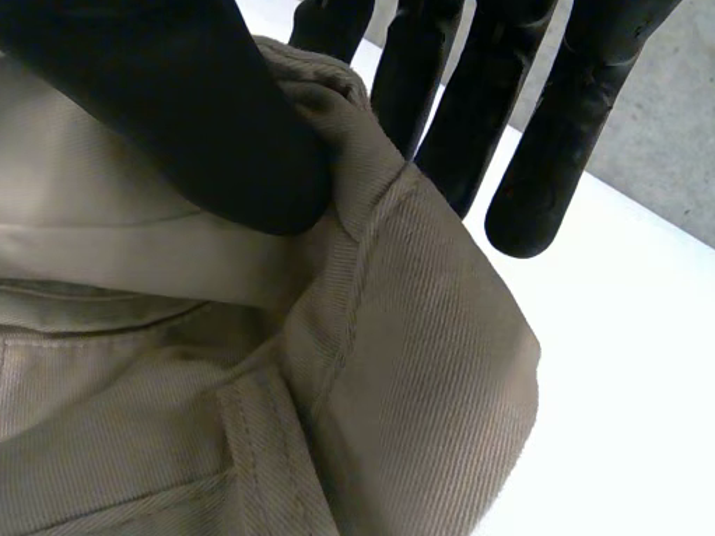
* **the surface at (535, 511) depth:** 20cm.
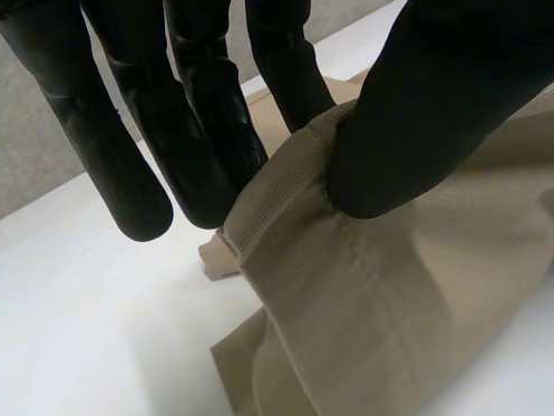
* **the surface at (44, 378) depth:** 27cm.
